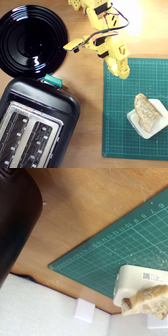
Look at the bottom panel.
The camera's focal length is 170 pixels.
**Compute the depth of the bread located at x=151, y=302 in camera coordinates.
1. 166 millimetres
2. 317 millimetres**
2

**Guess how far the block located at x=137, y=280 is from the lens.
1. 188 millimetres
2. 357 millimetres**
2

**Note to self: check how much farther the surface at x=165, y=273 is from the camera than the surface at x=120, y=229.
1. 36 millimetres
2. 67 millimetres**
2

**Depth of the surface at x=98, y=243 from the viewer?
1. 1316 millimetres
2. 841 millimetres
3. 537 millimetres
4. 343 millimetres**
4

